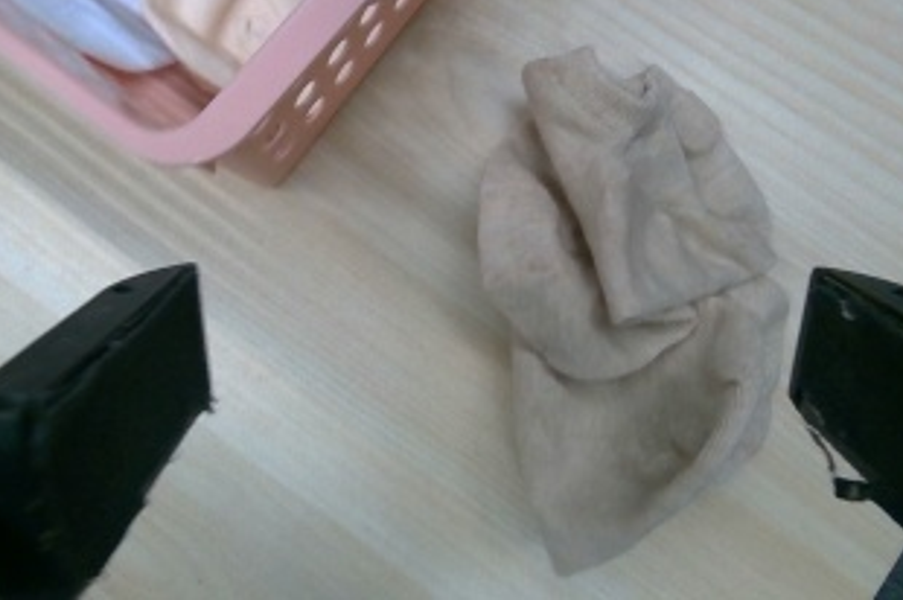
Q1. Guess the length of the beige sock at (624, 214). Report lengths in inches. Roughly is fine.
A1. 6

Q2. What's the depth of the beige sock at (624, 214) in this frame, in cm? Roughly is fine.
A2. 19

